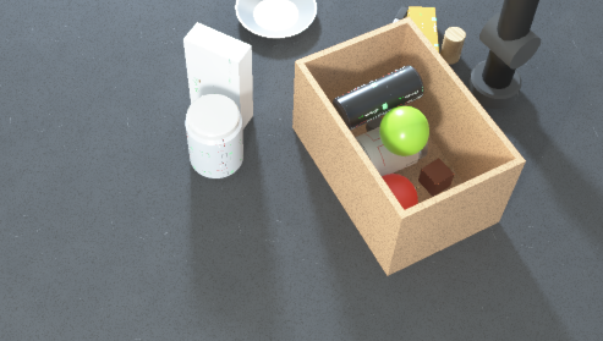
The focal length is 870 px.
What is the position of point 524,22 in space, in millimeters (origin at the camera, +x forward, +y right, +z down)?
(1297, 334, -222)

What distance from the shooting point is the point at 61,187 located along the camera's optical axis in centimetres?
135.0

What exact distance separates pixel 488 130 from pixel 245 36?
0.502 m

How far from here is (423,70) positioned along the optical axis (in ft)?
4.411

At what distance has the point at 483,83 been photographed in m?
1.442

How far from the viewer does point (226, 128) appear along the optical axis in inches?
50.17

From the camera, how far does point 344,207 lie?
1343 millimetres

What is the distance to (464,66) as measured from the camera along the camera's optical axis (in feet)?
4.942

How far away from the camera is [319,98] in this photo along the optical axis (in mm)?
1248

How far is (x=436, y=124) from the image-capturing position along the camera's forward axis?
1381mm

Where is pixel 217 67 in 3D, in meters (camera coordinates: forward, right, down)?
(1.304, -0.128, -0.155)

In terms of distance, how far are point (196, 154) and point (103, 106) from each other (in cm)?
22.0

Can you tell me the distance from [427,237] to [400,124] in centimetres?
16.7

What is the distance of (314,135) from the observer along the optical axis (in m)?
1.335

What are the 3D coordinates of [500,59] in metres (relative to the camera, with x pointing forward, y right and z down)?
(1.376, 0.316, -0.177)
